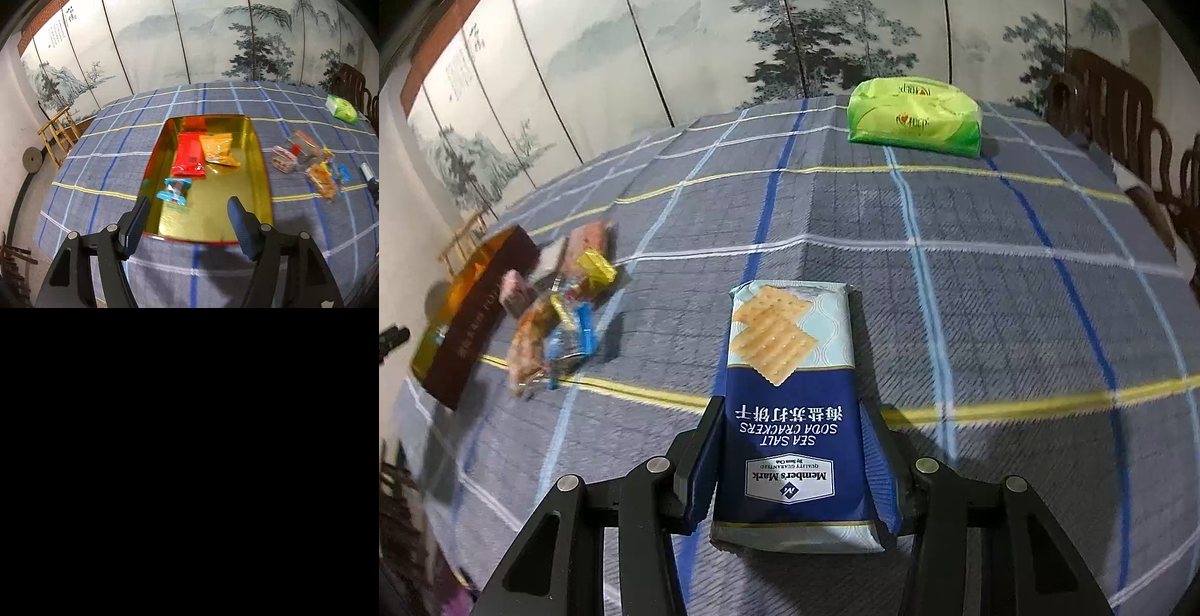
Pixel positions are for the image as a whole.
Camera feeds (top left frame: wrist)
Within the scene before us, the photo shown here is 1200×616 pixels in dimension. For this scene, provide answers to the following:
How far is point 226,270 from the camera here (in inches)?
5.80

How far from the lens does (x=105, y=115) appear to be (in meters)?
0.523

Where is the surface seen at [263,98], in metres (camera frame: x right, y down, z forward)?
(0.243, -0.204, 0.401)

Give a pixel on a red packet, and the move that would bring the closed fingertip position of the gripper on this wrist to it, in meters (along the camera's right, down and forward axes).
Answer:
(190, 156), offset (0.002, -0.043, 0.137)

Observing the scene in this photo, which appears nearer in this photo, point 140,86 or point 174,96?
point 174,96

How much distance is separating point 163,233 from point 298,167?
0.271 m

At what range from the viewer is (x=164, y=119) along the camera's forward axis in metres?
0.393

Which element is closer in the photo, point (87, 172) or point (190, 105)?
point (87, 172)

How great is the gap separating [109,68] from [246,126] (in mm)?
1232

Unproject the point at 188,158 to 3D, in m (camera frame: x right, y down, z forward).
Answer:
(0.001, -0.005, 0.265)

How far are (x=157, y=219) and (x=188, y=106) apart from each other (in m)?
0.334

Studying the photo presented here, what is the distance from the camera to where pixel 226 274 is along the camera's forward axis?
5.66 inches

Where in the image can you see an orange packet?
(218,148)

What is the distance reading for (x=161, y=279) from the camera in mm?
149

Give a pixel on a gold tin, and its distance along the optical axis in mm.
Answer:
[258,152], 212 mm

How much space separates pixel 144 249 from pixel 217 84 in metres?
0.571

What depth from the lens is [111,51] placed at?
0.790 metres

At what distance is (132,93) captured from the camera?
1.102 m

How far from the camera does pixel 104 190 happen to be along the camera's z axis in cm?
26.5

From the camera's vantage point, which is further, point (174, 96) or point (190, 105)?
point (174, 96)

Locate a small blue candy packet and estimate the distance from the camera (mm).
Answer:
[174,190], 214 mm
